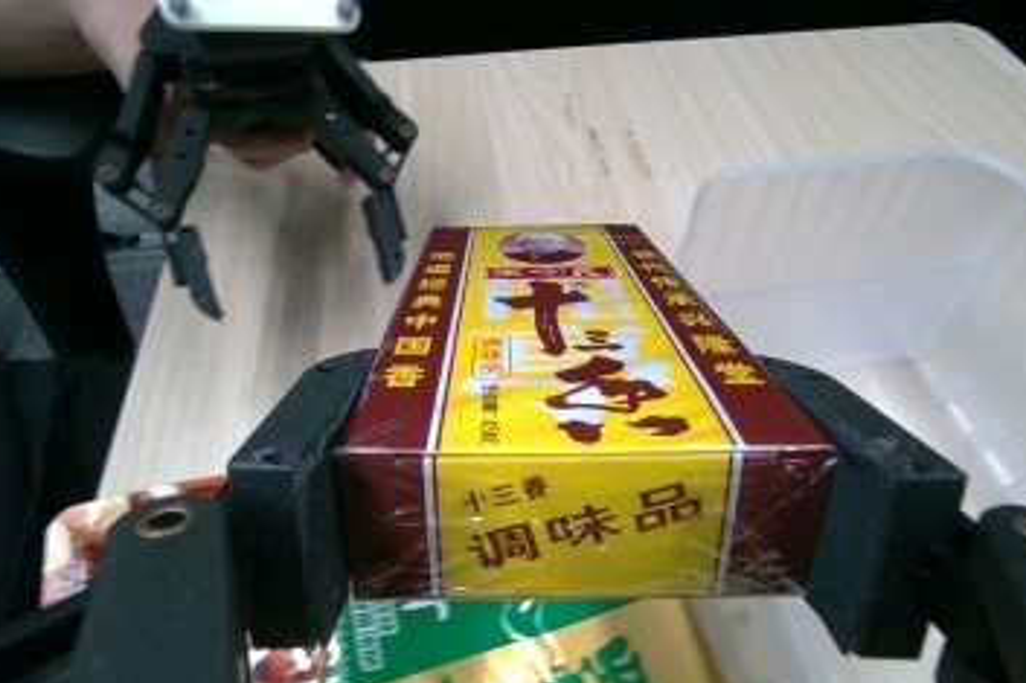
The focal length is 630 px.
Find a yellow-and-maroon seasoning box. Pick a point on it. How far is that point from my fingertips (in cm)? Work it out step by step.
Where the fingertips would meet: pixel (548, 398), depth: about 11.2 cm
Yellow-and-maroon seasoning box: pixel (582, 457), depth: about 7.6 cm
Ahead = object depth - fingertip depth = 7.6 - 11.2 = -3.6 cm
Right of the fingertips: about 0.1 cm
Down from the fingertips: about 0.4 cm
Straight-line distance = sqrt(ahead^2 + right^2 + down^2) = sqrt((-3.6)^2 + 0.1^2 + 0.4^2) = 3.6 cm
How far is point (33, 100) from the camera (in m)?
0.360
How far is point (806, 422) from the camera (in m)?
0.080
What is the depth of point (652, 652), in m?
0.221
